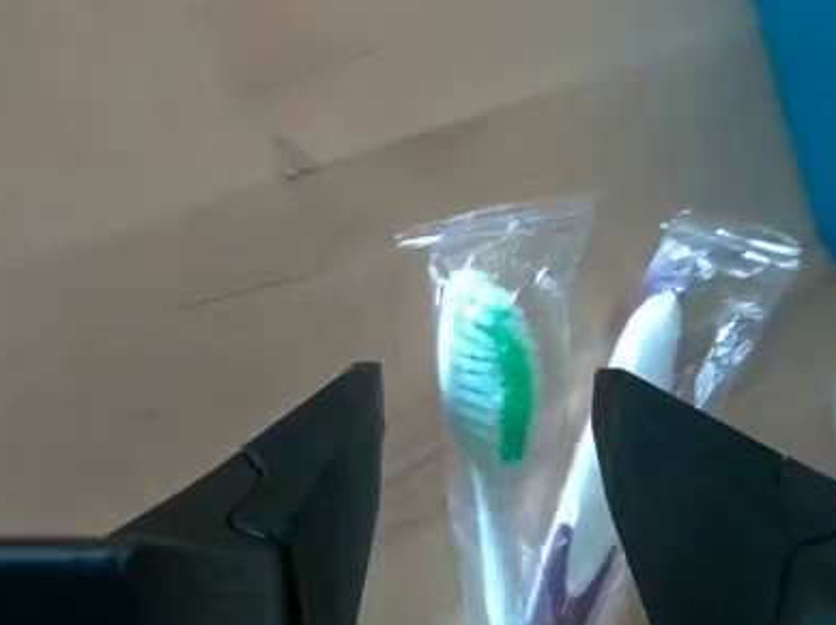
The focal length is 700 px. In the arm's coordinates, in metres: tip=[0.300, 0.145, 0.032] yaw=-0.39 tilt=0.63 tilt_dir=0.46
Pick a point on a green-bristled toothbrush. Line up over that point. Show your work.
Green-bristled toothbrush: at (482, 385)
Where the gripper would land: (440, 401)
Gap right in the image ≈ 0.004 m
Gap up in the image ≈ 0.003 m
Image right, in the arm's axes = (cos(yaw), sin(yaw)) = (cos(-0.39), sin(-0.39)) = (0.925, -0.380)
Image up, in the arm's axes = (-sin(yaw), cos(yaw)) = (0.380, 0.925)
Move = gap right × image right + gap up × image up = 0.004 × (0.925, -0.380) + 0.003 × (0.380, 0.925) = (0.005, 0.001) m
New position = tip + move = (0.300, 0.145) + (0.005, 0.001) = (0.305, 0.146) m
Length of the move = √(0.005² + 0.001²) = 0.005 m
Already lined up (within 0.02 m)? 0.005 < 0.02, so yes
